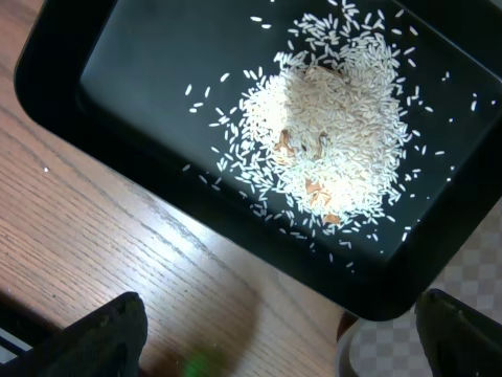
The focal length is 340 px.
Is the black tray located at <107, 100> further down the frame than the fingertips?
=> No.
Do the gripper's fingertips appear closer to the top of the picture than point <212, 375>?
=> Yes.
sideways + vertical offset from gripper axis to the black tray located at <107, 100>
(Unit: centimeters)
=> 11.4 cm left, 2.6 cm up.
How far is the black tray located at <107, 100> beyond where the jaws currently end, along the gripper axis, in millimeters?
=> About 157 mm.
